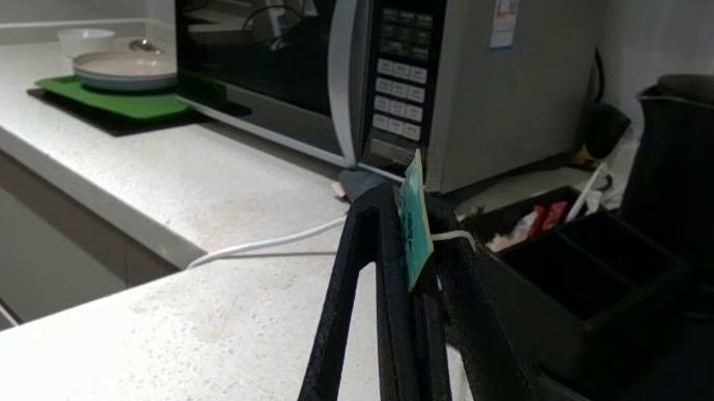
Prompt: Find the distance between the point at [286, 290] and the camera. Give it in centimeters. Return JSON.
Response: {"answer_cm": 56.3}

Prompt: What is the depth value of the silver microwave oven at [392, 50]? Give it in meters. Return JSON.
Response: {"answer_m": 0.692}

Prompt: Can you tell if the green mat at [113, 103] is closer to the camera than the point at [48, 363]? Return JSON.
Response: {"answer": false}

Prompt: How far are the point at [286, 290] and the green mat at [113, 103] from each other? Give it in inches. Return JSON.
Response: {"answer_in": 22.1}

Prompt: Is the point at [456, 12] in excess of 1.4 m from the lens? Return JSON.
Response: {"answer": false}

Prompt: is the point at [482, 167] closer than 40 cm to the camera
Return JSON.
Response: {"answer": false}

